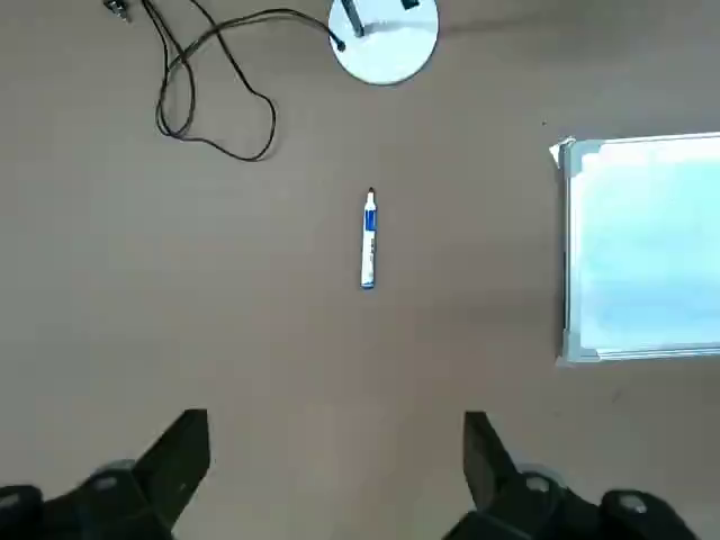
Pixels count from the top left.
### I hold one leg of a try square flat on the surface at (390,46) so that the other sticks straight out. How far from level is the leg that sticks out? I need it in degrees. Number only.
84

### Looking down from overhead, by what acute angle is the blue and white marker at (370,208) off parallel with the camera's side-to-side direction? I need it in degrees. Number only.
88

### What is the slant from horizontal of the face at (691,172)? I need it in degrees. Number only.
1

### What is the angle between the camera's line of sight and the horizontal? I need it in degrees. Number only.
82

